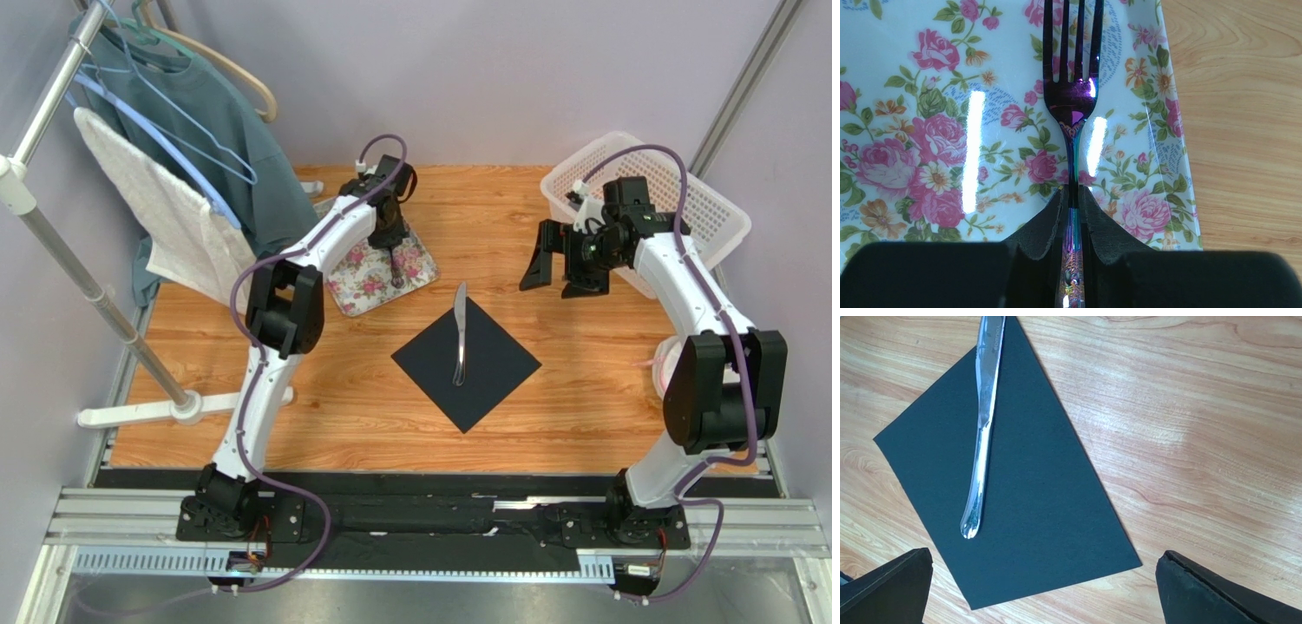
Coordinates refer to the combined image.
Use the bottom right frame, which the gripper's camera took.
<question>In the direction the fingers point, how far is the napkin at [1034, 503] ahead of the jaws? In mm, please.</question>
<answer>Close to 123 millimeters.</answer>
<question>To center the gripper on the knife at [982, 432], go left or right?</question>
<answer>It's left for the knife at [982, 432].</answer>
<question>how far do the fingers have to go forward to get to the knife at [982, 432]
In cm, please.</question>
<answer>About 16.4 centimeters, forward only.</answer>
